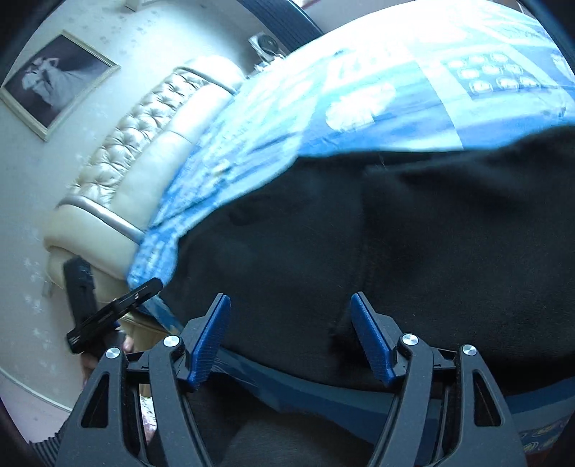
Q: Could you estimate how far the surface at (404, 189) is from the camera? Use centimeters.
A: 13.8
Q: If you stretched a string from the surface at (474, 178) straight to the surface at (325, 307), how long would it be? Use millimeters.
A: 138
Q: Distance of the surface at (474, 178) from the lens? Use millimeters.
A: 101
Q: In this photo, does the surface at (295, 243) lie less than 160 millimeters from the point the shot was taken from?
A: no
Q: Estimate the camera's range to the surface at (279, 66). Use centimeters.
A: 101.2
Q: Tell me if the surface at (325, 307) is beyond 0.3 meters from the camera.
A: no
